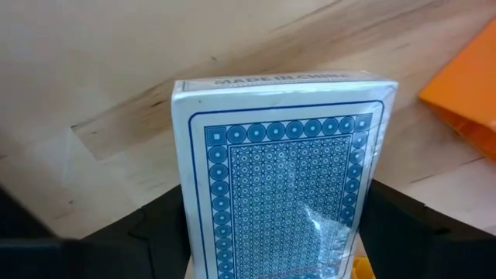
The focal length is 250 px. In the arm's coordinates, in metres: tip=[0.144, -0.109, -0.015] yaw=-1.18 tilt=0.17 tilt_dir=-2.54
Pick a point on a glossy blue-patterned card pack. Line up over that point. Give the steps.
Glossy blue-patterned card pack: pixel (280, 132)
Where the gripper would land: (273, 185)
Error right in the image ~ -0.003 m
Error up in the image ~ 0.040 m
Image right, in the arm's axes = (cos(yaw), sin(yaw)) = (cos(-1.18), sin(-1.18)) = (0.381, -0.925)
Image up, in the arm's axes = (-sin(yaw), cos(yaw)) = (0.925, 0.381)
Move = error right * image right + error up * image up = -0.003 * (0.381, -0.925) + 0.040 * (0.925, 0.381) = (0.036, 0.018) m
Target = tip + move = (0.144, -0.109) + (0.036, 0.018) = (0.180, -0.091) m
Distance to move = sqrt(0.036**2 + 0.018**2) = 0.040 m
Lined up to begin with (within 0.02 m)? 0.040 >= 0.02, so no
